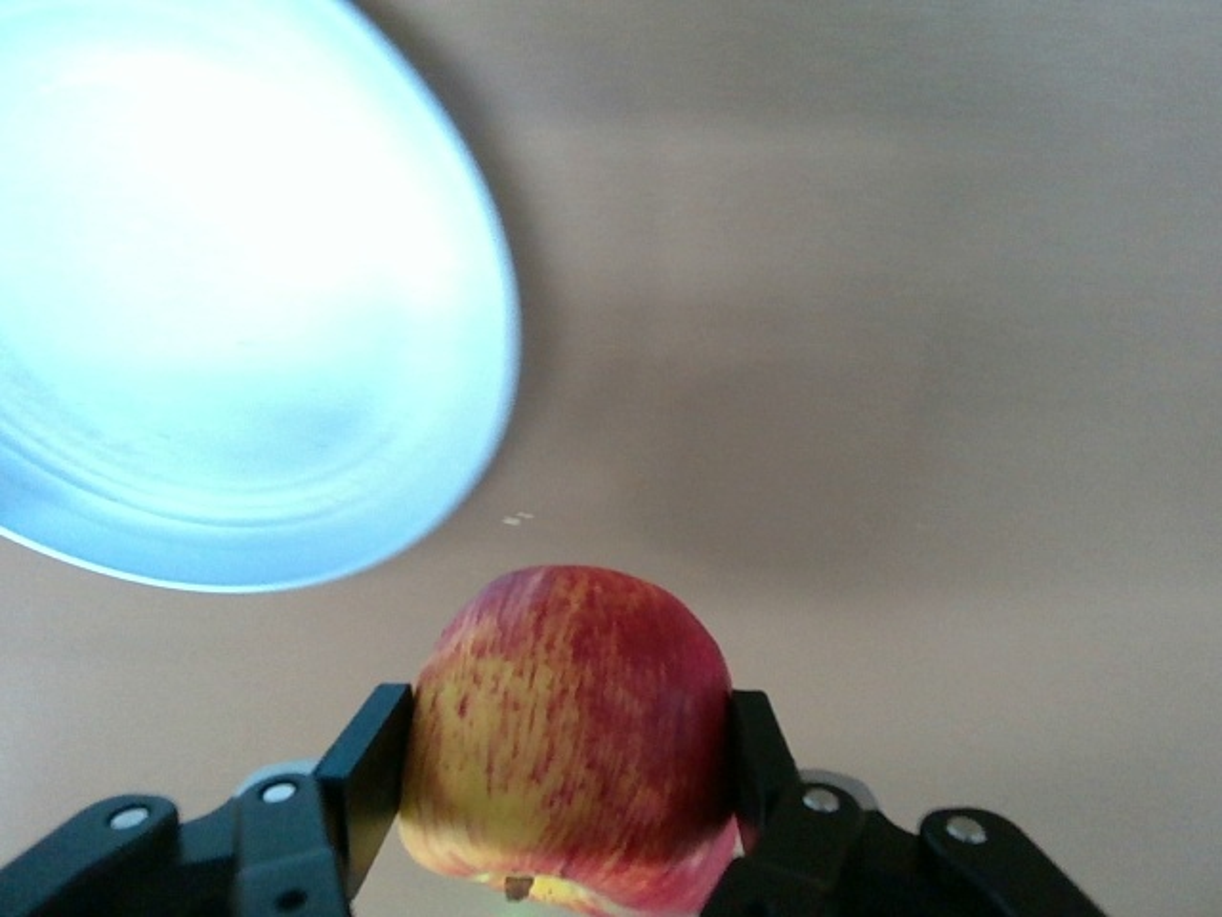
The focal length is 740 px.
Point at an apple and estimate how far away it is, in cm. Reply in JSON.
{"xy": [566, 774], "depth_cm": 12.4}
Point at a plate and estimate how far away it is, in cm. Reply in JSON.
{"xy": [260, 348], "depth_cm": 22.9}
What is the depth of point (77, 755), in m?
0.344
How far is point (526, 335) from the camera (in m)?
0.235
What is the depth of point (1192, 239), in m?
0.227
